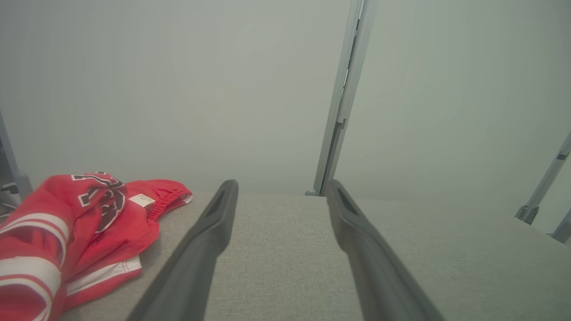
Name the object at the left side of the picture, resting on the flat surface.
A crumpled red and white jersey

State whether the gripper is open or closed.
The gripper is open, with a gap between its two fingers.

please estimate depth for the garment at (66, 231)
7.5 in from the camera.

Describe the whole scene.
Two dark gripper fingers reach out over a light gray, flat surface. A crumpled red garment with white stripes and dark and white lettering lies on the left. Behind the surface is a plain pale wall or panel, with a metal post near the middle and more metal framing at the sides.

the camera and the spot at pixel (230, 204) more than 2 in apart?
yes

